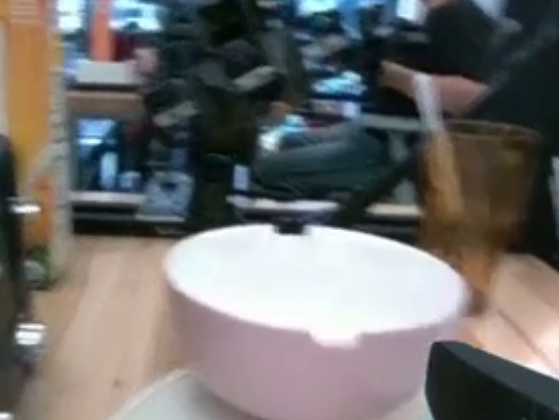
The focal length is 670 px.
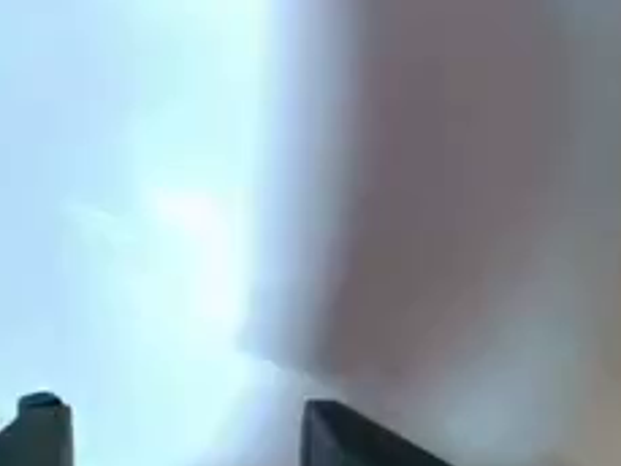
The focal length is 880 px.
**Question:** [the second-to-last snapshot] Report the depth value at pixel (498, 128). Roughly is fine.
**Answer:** 60 cm.

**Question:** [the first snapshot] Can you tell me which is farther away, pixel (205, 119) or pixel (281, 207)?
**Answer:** Pixel (281, 207).

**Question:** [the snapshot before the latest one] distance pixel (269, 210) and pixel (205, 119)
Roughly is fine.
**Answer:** 25 cm.

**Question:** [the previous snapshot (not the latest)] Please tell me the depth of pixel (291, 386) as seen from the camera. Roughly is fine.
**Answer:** 36 cm.

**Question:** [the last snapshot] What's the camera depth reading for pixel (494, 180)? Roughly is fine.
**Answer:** 21 cm.

